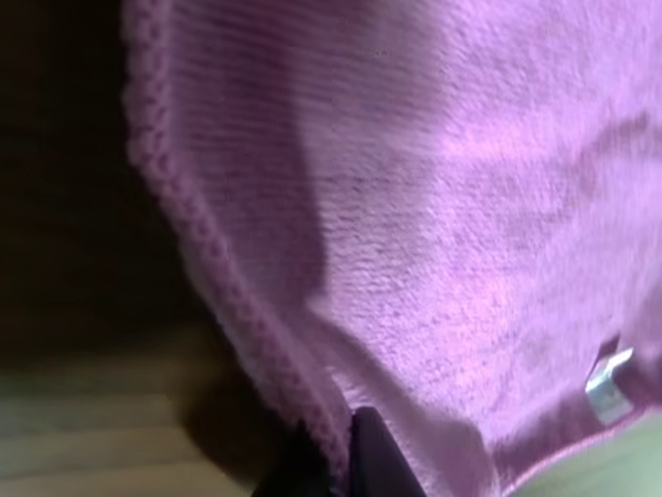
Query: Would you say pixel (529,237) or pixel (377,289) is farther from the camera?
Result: That would be pixel (529,237).
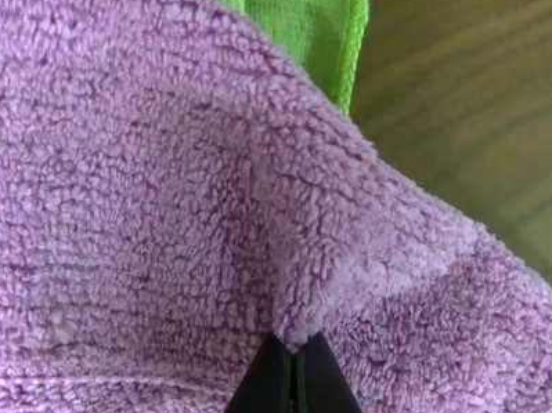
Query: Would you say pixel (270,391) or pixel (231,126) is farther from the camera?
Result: That would be pixel (231,126).
